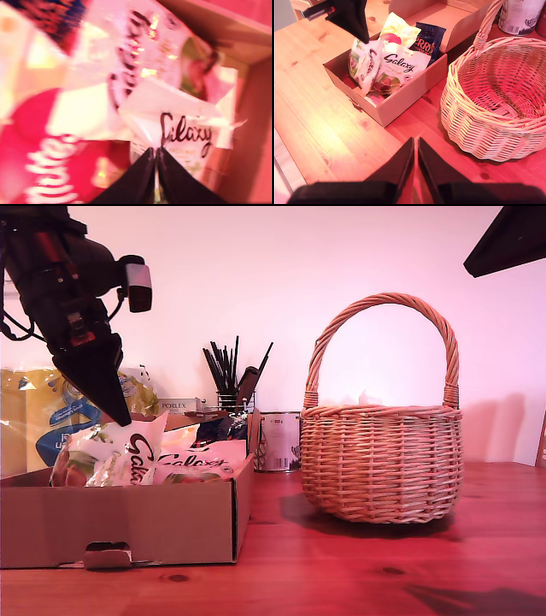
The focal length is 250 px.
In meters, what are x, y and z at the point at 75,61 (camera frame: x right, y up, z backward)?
(-0.040, 0.027, -0.170)

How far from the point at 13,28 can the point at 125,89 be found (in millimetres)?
77

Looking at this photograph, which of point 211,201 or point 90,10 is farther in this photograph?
point 90,10

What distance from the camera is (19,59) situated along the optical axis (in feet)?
0.52

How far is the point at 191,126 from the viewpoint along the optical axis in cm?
16.8

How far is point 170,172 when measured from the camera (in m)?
0.10

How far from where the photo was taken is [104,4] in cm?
17.8

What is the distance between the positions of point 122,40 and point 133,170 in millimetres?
105

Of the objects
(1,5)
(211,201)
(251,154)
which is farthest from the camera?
(251,154)

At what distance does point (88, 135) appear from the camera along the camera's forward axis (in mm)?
170

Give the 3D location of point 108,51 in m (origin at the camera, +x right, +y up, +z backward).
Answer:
(-0.019, 0.035, -0.176)

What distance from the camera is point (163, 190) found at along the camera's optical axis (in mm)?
105

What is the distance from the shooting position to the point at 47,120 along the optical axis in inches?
6.55

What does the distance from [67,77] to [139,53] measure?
0.176 feet

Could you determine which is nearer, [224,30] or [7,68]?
[7,68]

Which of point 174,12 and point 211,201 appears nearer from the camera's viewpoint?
point 211,201

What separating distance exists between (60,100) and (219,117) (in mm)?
112

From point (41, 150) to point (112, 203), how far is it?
10.2 centimetres

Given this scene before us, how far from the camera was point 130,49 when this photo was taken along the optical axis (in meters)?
0.18

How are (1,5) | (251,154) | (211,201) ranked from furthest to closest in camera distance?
(251,154) → (1,5) → (211,201)

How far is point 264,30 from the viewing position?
0.615ft

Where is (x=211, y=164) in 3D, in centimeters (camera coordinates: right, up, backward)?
(7.2, -6.0, -23.9)

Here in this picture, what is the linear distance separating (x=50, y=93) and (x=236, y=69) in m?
0.18
